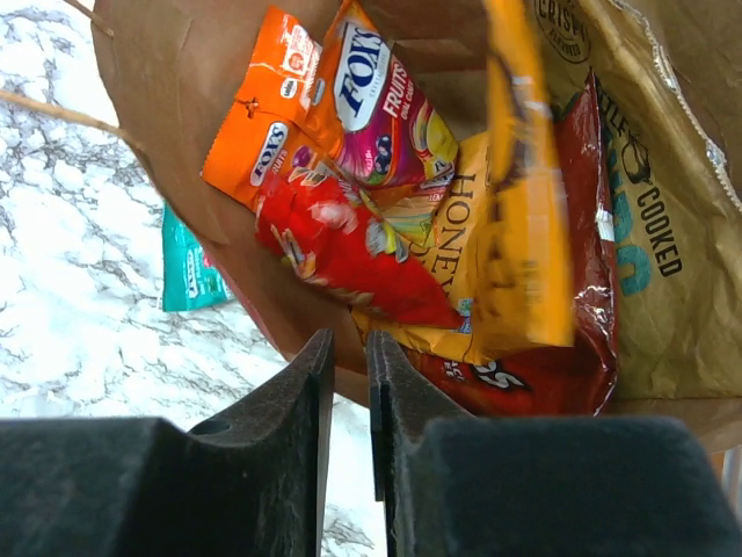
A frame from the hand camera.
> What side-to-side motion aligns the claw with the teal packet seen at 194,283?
left: 14.9 cm
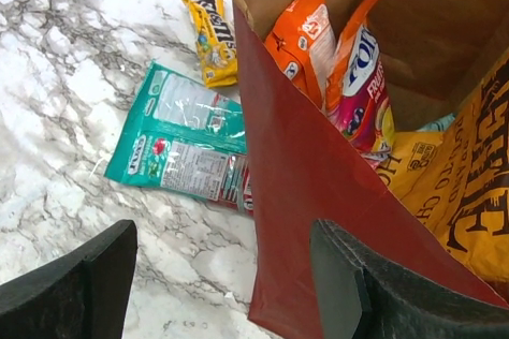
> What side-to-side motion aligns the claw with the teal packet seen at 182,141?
left: 5.1 cm
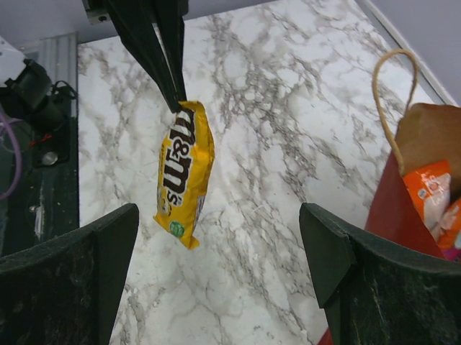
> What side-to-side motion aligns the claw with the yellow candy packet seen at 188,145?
left: 2.4 cm
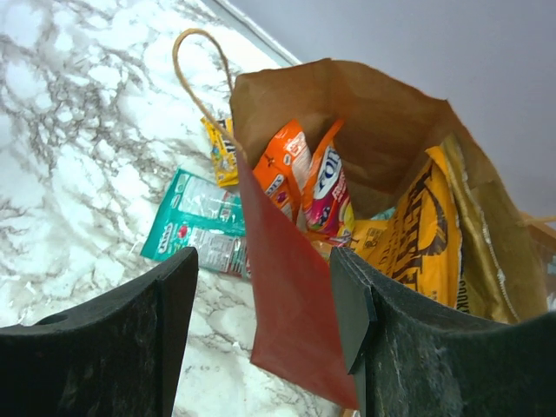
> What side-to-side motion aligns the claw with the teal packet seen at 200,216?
left: 9.9 cm
